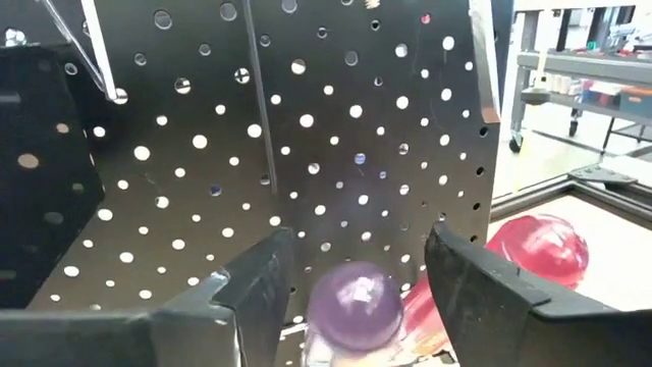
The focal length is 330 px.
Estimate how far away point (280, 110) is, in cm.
15.7
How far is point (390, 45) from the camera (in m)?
0.159
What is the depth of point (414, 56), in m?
0.165
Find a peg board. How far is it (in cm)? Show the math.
Location: (295, 121)
Opposite edges: (96, 162), (494, 162)
Size in the image = 494 - 96 = 398 px
Physical size ≈ 21.2 cm
Depth = focal length * physical size / size in the image = 330 * 21.2 / 398 = 17.6 cm
